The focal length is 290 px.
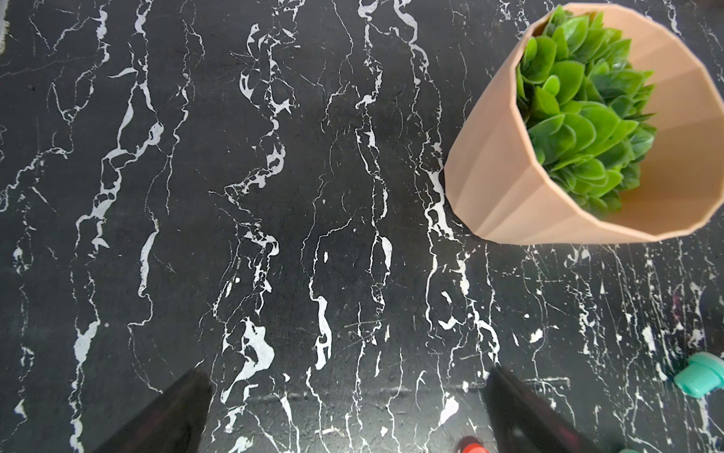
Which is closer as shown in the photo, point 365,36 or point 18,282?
point 18,282

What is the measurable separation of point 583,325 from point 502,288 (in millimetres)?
79

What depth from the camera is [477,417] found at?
23.6 centimetres

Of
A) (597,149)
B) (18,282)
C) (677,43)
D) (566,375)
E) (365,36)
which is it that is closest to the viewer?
(597,149)

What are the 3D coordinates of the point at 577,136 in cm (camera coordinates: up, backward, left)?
(4.5, -15.6, -11.4)

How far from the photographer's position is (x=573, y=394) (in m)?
0.252

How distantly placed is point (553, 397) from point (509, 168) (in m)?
0.199

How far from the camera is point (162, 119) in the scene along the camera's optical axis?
24.0 cm

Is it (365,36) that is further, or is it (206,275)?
(365,36)

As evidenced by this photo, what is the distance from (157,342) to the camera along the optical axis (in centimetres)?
20.9

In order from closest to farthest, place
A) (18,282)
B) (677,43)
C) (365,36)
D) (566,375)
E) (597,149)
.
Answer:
1. (597,149)
2. (677,43)
3. (18,282)
4. (566,375)
5. (365,36)

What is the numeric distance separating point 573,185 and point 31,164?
389 millimetres

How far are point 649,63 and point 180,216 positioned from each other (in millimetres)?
344

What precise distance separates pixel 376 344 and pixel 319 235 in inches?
3.75

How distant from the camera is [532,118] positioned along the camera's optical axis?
0.159 m

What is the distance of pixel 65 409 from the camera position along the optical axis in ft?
0.632

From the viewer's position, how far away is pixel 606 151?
0.532ft

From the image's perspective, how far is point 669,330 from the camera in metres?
0.277

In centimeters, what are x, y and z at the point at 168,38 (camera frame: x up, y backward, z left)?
(16.3, -25.4, 17.9)

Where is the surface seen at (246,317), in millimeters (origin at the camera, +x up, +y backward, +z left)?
(-66, -222, 91)

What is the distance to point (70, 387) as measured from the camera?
0.195 metres

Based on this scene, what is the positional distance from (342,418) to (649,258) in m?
0.318

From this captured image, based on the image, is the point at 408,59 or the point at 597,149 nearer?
the point at 597,149
